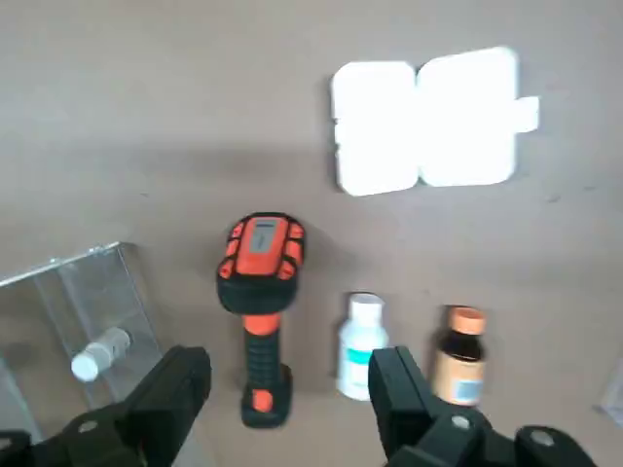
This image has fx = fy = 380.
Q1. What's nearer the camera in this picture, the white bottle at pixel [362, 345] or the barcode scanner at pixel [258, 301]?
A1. the barcode scanner

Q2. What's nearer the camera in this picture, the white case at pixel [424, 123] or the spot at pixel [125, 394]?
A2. the white case at pixel [424, 123]

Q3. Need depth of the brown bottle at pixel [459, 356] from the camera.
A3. roughly 35.6 cm

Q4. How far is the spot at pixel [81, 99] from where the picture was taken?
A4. roughly 35.0 cm

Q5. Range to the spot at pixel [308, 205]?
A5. roughly 36.4 cm

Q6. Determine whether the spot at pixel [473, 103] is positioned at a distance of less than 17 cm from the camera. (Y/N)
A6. N

